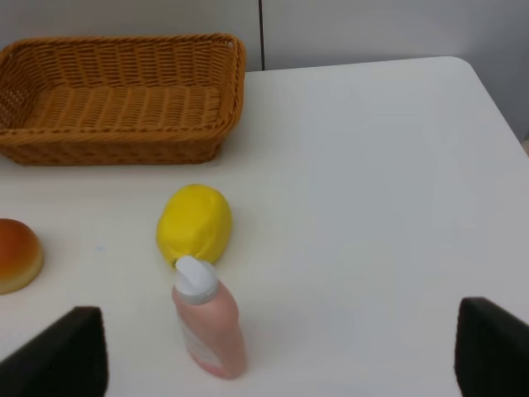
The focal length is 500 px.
Should the jaws be shifted right to match up with the lemon? no
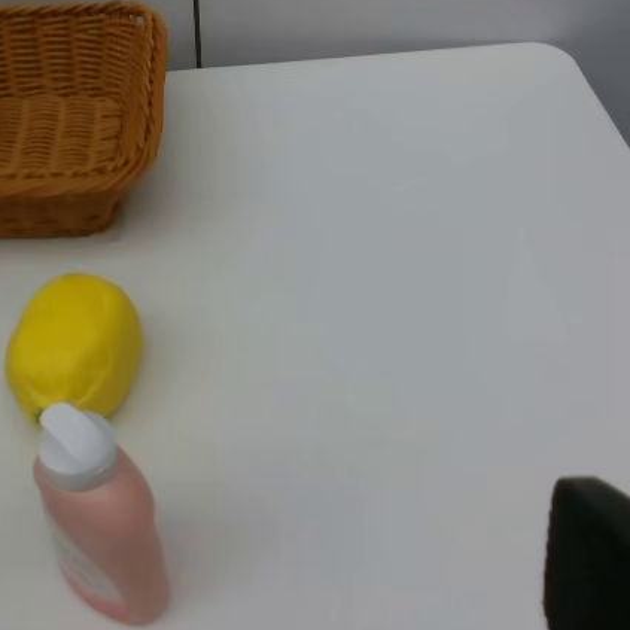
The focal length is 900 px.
Should the jaws be shifted right to match up with the lemon? no
